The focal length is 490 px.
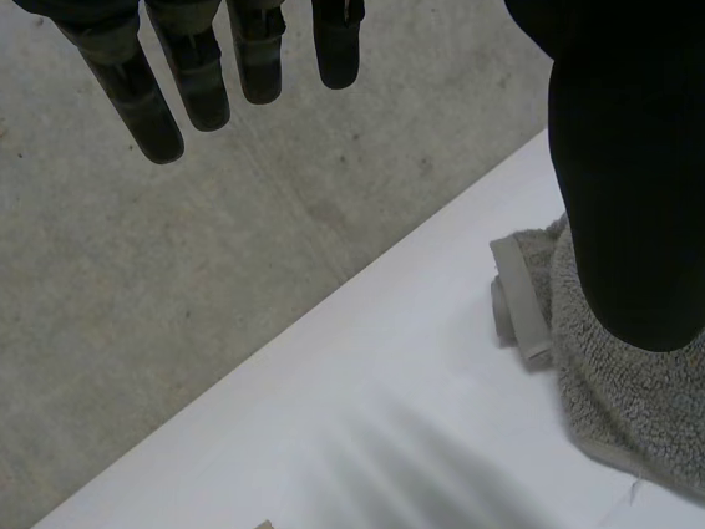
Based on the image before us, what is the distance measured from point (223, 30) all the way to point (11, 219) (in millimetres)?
359

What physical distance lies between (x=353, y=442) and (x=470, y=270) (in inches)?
8.77

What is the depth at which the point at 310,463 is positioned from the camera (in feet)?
1.188

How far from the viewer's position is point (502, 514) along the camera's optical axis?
23.1 cm

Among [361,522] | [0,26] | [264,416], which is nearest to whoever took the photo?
[361,522]

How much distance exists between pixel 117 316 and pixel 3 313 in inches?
4.99

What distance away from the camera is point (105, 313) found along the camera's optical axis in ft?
2.049

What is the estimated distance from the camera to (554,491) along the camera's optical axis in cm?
22.7

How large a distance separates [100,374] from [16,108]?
13.33 inches

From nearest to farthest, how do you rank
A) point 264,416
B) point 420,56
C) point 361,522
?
point 361,522, point 264,416, point 420,56

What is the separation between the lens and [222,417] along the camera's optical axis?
54.7 centimetres

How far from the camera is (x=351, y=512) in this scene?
0.290 metres

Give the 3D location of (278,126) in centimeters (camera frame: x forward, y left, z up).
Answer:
(68.9, 10.4, 19.4)

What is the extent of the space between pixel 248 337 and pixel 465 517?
493mm

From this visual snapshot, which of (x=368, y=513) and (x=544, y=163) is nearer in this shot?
(x=368, y=513)

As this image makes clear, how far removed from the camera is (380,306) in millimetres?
555

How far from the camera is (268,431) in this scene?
1.466 feet

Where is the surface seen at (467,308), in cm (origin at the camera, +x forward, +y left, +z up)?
(43.0, -10.1, -3.8)

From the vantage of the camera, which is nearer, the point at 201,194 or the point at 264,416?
the point at 264,416

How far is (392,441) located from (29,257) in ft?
1.686

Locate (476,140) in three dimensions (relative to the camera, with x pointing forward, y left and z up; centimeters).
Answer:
(80.4, -20.3, 20.5)

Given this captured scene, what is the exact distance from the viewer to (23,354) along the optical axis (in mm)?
594

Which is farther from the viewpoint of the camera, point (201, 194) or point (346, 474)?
point (201, 194)
